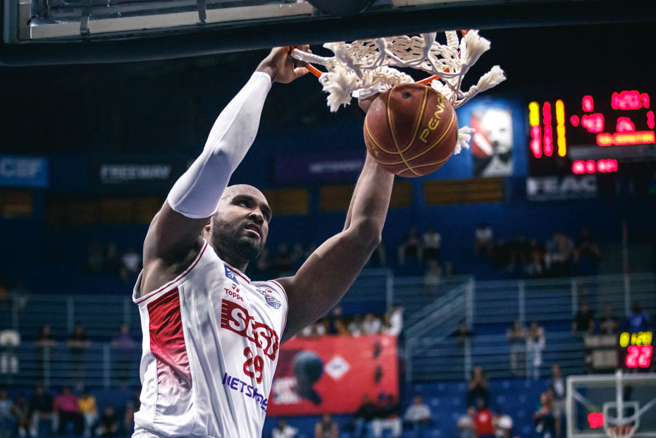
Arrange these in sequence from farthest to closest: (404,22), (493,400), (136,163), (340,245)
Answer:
(136,163) → (493,400) → (340,245) → (404,22)

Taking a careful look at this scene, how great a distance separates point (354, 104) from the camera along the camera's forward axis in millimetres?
3960

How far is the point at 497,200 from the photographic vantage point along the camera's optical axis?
2117 cm

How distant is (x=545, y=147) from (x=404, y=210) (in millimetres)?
9818

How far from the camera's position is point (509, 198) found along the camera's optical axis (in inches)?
715

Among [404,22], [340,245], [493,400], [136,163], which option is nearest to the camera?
[404,22]

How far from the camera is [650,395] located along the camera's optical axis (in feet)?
39.9

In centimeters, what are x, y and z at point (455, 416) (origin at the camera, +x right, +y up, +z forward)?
(221, -342, 1519)

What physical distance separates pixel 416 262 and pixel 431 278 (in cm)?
143

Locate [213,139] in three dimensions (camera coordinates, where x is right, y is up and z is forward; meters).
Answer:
(-0.36, 0.25, 2.77)

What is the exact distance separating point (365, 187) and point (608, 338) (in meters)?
11.0

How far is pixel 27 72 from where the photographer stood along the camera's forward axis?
70.8 feet

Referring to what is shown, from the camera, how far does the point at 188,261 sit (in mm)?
3047

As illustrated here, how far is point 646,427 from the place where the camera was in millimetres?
11924

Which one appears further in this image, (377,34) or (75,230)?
(75,230)

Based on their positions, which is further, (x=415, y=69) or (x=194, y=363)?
(x=415, y=69)

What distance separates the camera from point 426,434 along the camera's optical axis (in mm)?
15017

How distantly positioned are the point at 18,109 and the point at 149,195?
3.83 meters

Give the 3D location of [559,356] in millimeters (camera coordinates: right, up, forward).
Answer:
(4260, -2533, 16183)

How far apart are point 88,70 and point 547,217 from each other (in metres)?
11.6

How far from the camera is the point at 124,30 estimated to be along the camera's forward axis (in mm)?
3074

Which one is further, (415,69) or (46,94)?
(46,94)

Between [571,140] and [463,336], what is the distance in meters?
5.70
